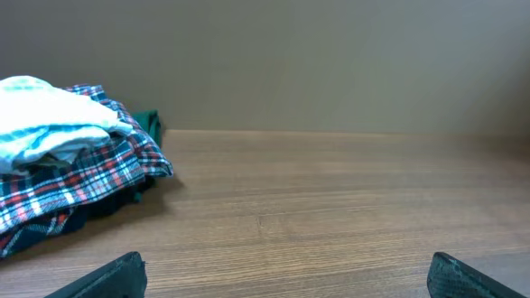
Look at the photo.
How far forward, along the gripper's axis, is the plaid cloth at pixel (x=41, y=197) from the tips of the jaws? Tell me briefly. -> Close to 6.7 inches.
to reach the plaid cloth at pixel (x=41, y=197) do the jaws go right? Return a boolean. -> False
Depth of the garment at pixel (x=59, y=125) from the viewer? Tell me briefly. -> Roughly 11.7 inches.
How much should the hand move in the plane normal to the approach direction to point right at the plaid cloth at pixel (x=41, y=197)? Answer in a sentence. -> Shift 9.6 inches left and 3.3 inches down.
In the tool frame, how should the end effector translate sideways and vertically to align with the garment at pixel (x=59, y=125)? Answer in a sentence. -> Shift 9.3 inches left and 0.9 inches down.
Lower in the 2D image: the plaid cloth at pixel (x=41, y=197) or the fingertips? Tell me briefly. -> In the 2D image, the fingertips appear lower than the plaid cloth at pixel (x=41, y=197).
